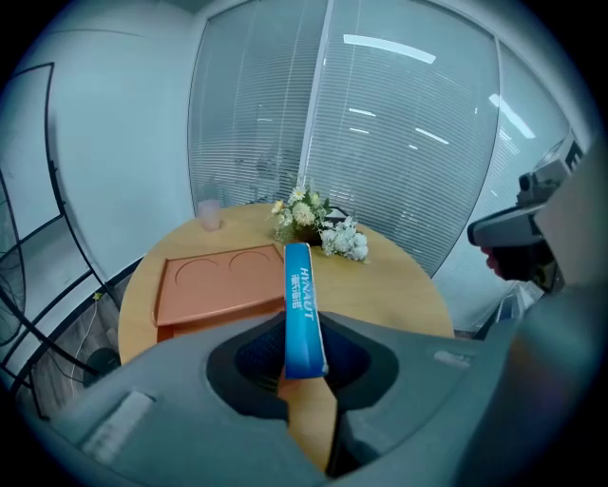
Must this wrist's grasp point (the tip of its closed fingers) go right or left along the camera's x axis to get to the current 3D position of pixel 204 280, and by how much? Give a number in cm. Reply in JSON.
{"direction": "left", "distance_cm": 18.2}

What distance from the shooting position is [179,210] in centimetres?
123.5

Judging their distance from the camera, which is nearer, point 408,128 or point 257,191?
point 408,128

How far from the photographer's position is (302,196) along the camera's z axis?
1.189ft

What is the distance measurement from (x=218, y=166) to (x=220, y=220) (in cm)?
77.0

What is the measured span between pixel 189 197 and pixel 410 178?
1.90 m

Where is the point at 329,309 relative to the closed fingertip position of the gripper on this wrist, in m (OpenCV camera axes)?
(0.052, 0.100, 0.192)

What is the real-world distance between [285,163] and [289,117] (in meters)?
0.29

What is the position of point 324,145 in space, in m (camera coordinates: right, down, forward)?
(0.128, -0.558, 0.733)

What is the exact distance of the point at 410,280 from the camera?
1.428ft

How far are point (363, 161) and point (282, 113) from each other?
0.57 metres

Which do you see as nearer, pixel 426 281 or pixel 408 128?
pixel 426 281

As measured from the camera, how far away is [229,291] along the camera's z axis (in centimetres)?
21.8

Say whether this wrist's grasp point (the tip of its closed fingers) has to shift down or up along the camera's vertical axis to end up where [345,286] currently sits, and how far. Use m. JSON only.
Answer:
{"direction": "down", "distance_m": 0.070}

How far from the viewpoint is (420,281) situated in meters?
0.44

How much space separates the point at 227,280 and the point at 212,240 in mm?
270

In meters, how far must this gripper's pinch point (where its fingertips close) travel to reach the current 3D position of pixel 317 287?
0.25

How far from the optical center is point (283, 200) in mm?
980

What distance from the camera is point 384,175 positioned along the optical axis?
70.9 centimetres

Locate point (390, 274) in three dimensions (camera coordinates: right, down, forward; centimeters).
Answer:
(30.9, 11.5, 44.8)

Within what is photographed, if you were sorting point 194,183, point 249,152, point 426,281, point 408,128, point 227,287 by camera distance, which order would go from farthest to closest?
1. point 194,183
2. point 249,152
3. point 408,128
4. point 426,281
5. point 227,287

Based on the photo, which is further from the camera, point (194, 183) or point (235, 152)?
point (194, 183)

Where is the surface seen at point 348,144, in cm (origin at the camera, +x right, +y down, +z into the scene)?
(25.6, -54.4, 69.1)

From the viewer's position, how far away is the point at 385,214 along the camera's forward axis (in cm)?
80.9

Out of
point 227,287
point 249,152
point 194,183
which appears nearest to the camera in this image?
point 227,287

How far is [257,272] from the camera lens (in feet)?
0.88

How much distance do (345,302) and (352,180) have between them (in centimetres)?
71.2
